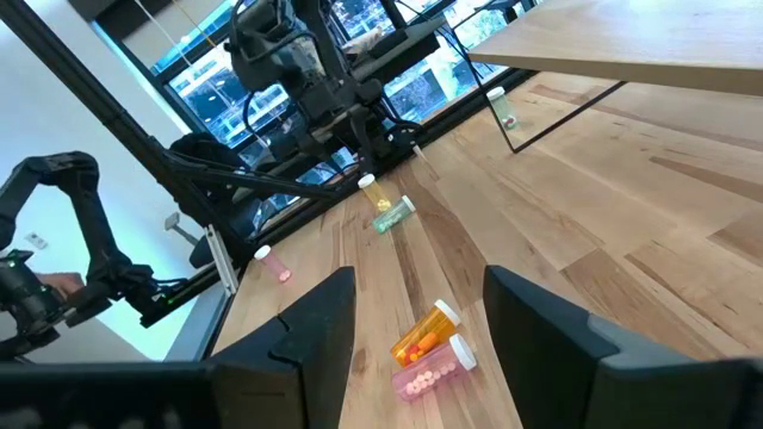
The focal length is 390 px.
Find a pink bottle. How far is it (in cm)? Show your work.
Position in the image: (448, 361)
Endpoints: (423, 356), (441, 383)
Apparent span = √((441 − 423)² + (383 − 356)²) = 32 px
Real span ≈ 2.5 cm
Depth = focal length × real span ÷ apparent span = 390 × 2.5 ÷ 32 = 30.5 cm
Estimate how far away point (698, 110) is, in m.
0.370
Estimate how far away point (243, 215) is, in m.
0.828
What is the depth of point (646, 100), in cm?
43.1
